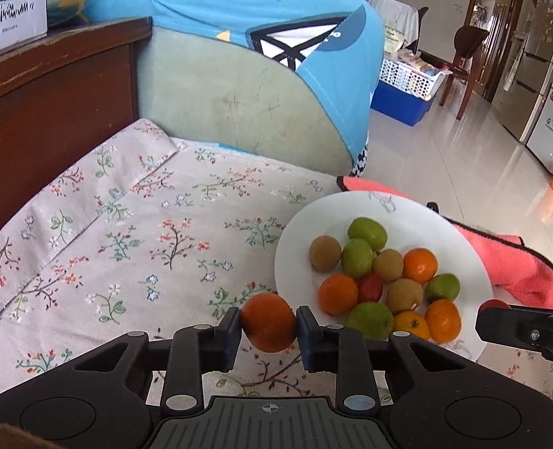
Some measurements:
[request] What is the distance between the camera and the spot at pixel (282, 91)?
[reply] about 13.6 inches
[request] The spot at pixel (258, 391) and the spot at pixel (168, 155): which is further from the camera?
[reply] the spot at pixel (168, 155)
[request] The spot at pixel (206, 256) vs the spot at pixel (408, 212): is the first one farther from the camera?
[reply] no
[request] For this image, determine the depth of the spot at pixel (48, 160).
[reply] about 9.7 inches
